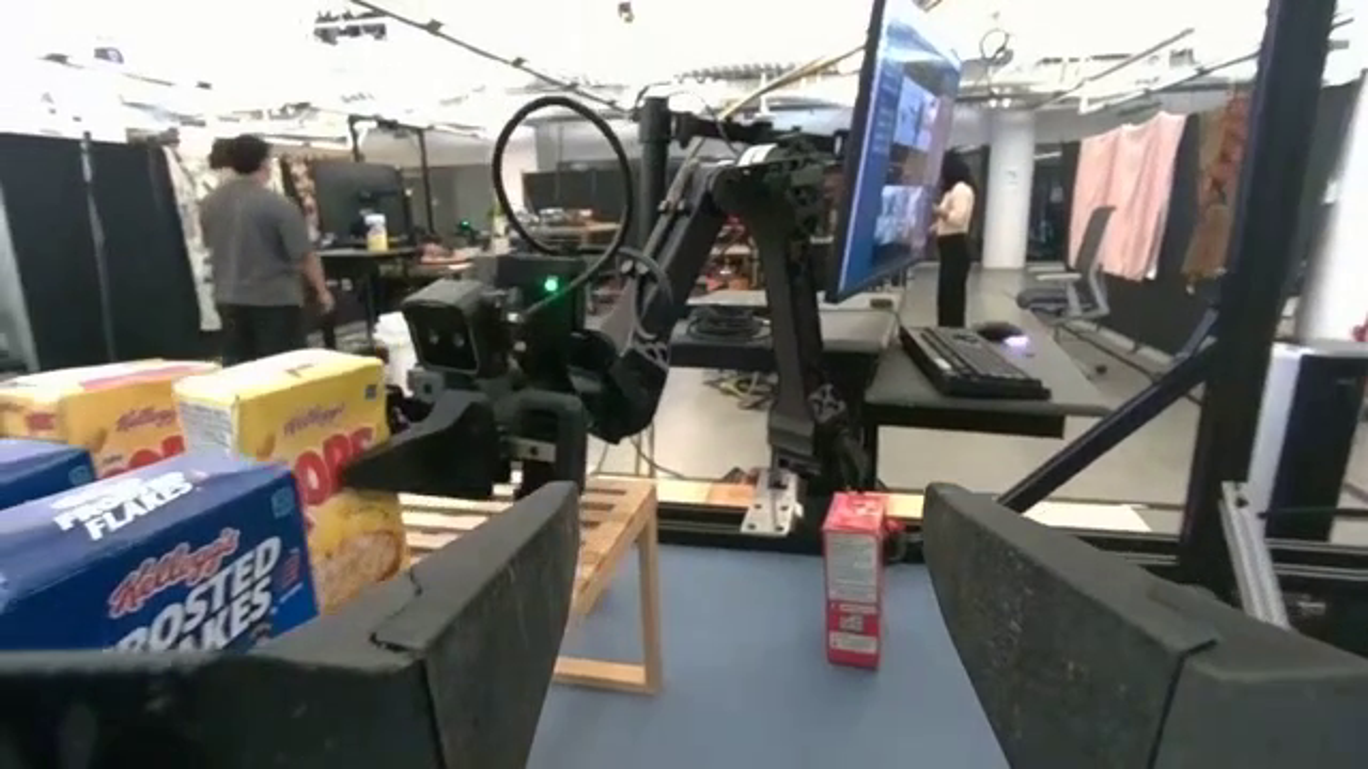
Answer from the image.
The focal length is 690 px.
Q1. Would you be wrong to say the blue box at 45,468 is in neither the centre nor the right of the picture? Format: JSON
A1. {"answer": "no"}

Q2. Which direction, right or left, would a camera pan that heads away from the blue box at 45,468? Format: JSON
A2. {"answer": "right"}

